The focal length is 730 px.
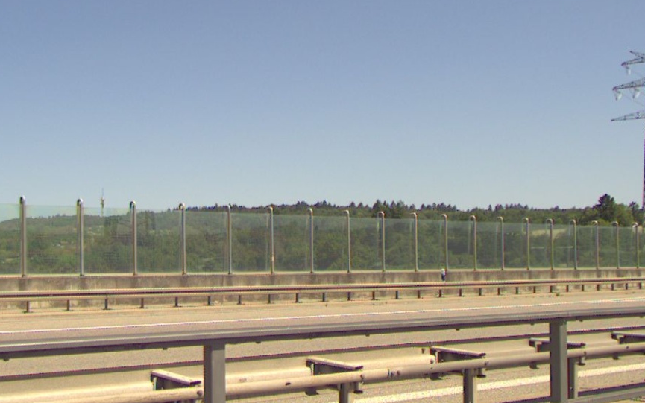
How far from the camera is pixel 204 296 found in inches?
1007

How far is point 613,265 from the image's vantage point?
4459 centimetres

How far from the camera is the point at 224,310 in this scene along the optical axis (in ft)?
70.2

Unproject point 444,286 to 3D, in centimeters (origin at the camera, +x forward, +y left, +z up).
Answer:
(3521, -541, -380)

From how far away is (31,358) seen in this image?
33.7 feet

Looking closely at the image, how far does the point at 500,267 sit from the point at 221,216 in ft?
53.6

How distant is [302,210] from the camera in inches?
1199

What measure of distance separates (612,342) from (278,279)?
2078 centimetres

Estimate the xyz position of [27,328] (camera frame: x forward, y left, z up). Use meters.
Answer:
(15.17, 6.41, -2.67)

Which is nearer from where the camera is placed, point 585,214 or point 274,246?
point 274,246

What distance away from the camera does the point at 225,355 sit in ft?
35.6

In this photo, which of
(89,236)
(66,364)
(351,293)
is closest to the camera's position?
(66,364)

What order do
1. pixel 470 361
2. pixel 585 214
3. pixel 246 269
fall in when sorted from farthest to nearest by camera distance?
1. pixel 585 214
2. pixel 246 269
3. pixel 470 361

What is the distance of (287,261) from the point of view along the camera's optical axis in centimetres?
2940

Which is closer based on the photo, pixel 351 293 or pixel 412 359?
pixel 412 359

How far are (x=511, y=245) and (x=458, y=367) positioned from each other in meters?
33.9

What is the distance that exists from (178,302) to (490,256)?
746 inches

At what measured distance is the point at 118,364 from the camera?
9680 mm

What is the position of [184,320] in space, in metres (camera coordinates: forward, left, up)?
(17.44, 3.34, -2.78)

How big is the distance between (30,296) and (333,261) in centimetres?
1341

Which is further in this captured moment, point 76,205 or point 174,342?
point 76,205

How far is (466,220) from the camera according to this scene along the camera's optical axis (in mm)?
36899

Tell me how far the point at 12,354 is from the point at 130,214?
1465 cm
